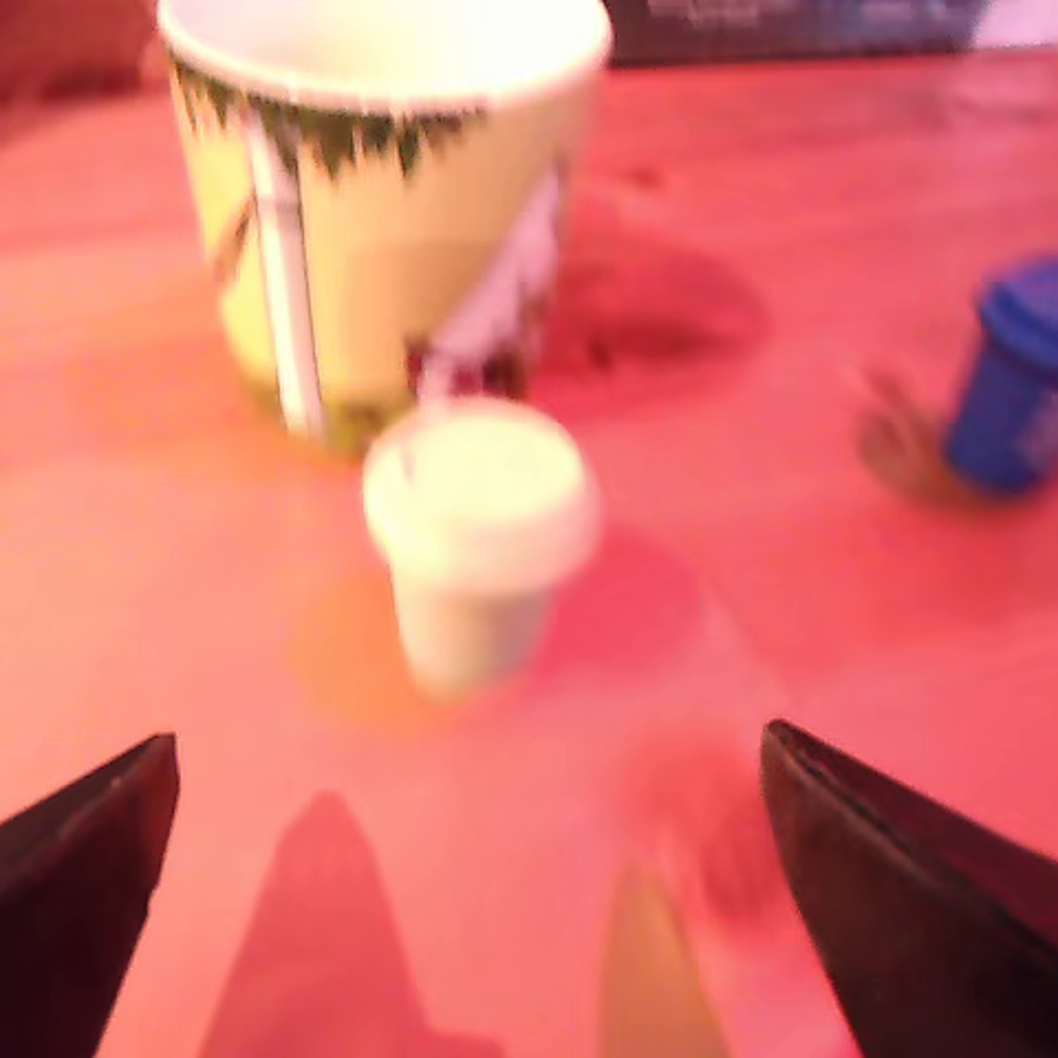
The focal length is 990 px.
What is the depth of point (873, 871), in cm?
9.8
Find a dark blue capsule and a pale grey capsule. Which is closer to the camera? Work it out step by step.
Dark blue capsule: at (1034, 375), depth ~ 19.2 cm
Pale grey capsule: at (481, 536), depth ~ 14.4 cm
Comparison: 14.4 < 19.2
Answer: pale grey capsule
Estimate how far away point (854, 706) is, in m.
0.175
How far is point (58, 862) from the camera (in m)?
0.098
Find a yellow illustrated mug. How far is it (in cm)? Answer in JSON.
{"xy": [386, 188], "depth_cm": 16.6}
